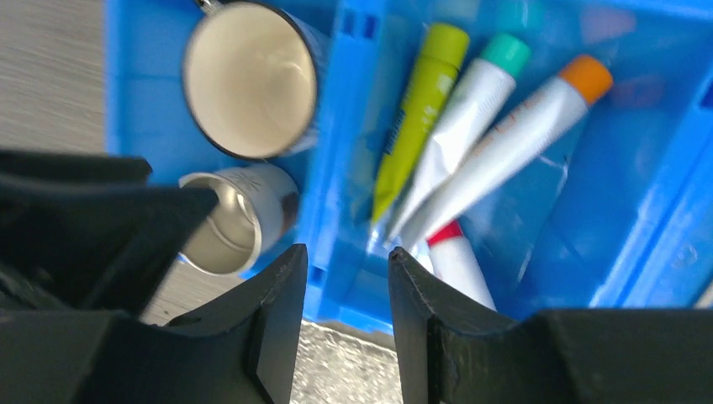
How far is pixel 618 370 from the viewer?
0.100 ft

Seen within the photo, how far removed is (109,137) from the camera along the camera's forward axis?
0.229 m

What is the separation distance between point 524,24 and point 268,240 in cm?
22.2

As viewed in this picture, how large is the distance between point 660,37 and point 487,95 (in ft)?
0.292

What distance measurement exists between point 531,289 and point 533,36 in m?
0.171

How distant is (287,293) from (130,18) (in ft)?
0.673

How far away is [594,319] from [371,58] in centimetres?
16.1

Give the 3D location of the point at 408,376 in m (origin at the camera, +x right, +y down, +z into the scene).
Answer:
(0.014, 0.044, 0.093)

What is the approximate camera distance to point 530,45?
0.238m

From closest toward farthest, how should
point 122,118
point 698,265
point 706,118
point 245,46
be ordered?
1. point 706,118
2. point 245,46
3. point 122,118
4. point 698,265

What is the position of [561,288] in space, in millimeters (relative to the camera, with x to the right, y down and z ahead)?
(121, 47, 209)

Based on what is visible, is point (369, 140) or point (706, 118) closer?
point (706, 118)

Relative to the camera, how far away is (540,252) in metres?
0.262

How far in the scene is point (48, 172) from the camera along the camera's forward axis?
0.170 metres

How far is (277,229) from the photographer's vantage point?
0.271 metres

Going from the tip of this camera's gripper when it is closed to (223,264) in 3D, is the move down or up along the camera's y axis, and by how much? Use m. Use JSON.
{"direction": "down", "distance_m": 0.026}

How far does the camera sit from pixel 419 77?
0.795 ft

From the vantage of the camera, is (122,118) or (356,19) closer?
(356,19)

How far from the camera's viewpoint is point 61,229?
0.417 feet

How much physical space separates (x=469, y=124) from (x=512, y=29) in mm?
67

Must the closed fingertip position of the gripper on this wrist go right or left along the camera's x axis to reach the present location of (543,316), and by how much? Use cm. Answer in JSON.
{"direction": "right", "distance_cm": 2.1}

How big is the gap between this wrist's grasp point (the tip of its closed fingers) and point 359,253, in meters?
0.145

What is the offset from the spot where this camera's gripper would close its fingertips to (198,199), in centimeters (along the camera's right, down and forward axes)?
(-7.1, -2.2, 2.7)

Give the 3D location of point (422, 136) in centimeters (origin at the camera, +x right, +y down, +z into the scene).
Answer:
(4.8, -4.8, 24.9)

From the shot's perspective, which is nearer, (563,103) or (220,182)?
(563,103)

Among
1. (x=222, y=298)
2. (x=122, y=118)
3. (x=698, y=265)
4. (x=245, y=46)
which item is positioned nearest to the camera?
(x=222, y=298)

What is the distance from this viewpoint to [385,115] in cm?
23.3
